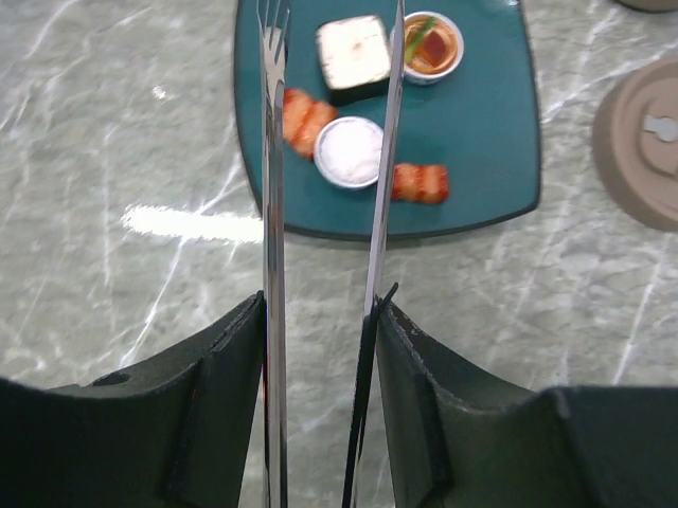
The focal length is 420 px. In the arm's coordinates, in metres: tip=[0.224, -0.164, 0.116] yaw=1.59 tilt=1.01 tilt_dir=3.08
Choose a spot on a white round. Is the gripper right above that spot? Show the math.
White round: at (350, 151)
Going straight down, the gripper lands at: (306, 305)
Error right in the picture: about 0.021 m
Error up in the picture: about 0.085 m
Picture right, in the arm's axes = (cos(yaw), sin(yaw)) = (cos(1.59), sin(1.59)) = (-0.019, 1.000)
Picture up, in the arm's axes = (-sin(yaw), cos(yaw)) = (-1.000, -0.019)
Move = error right * picture right + error up * picture up = 0.021 * (-0.019, 1.000) + 0.085 * (-1.000, -0.019) = (-0.085, 0.019) m
Target = tip + move = (0.224, -0.164) + (-0.085, 0.019) = (0.139, -0.145) m
Distance to move = sqrt((-0.085)^2 + 0.019^2) = 0.087 m
Lined up (within 0.02 m)? 0.087 >= 0.02, so no
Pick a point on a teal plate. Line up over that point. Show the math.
Teal plate: at (487, 139)
Going straight down, the gripper lands at: (306, 305)
Error right in the picture: about 0.110 m
Error up in the picture: about 0.104 m
Picture right, in the arm's axes = (cos(yaw), sin(yaw)) = (cos(1.59), sin(1.59)) = (-0.019, 1.000)
Picture up, in the arm's axes = (-sin(yaw), cos(yaw)) = (-1.000, -0.019)
Move = error right * picture right + error up * picture up = 0.110 * (-0.019, 1.000) + 0.104 * (-1.000, -0.019) = (-0.106, 0.108) m
Target = tip + move = (0.224, -0.164) + (-0.106, 0.108) = (0.118, -0.056) m
Distance to move = sqrt((-0.106)^2 + 0.108^2) = 0.151 m
Lined up already (within 0.02 m)? 0.151 >= 0.02, so no
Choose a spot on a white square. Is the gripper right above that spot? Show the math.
White square: at (352, 51)
Going straight down, the gripper lands at: (306, 305)
Error right in the picture: about 0.021 m
Error up in the picture: about 0.145 m
Picture right, in the arm's axes = (cos(yaw), sin(yaw)) = (cos(1.59), sin(1.59)) = (-0.019, 1.000)
Picture up, in the arm's axes = (-sin(yaw), cos(yaw)) = (-1.000, -0.019)
Move = error right * picture right + error up * picture up = 0.021 * (-0.019, 1.000) + 0.145 * (-1.000, -0.019) = (-0.145, 0.018) m
Target = tip + move = (0.224, -0.164) + (-0.145, 0.018) = (0.079, -0.146) m
Distance to move = sqrt((-0.145)^2 + 0.018^2) = 0.146 m
Lined up (within 0.02 m)? 0.146 >= 0.02, so no
